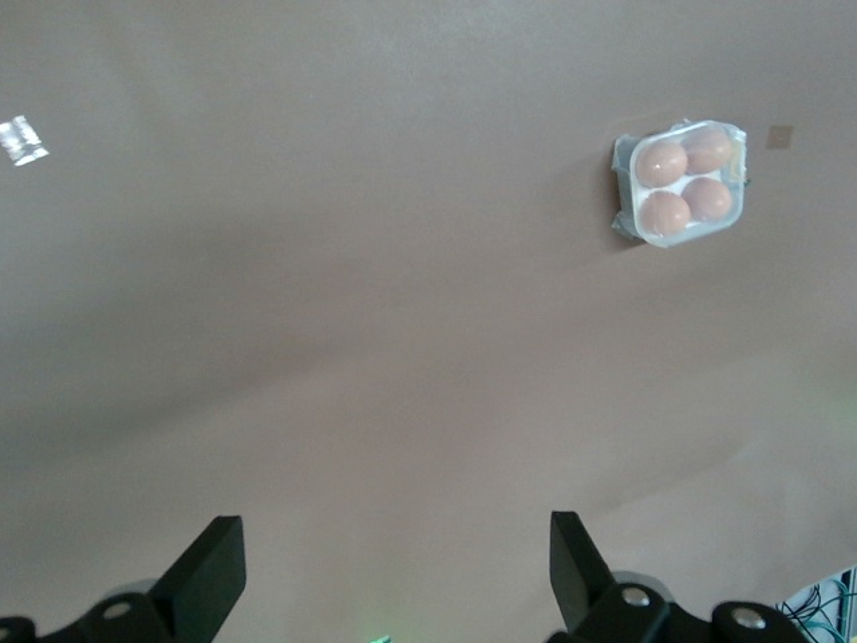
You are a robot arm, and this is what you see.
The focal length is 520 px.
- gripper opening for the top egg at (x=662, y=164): 42 mm
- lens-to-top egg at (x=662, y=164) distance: 459 mm
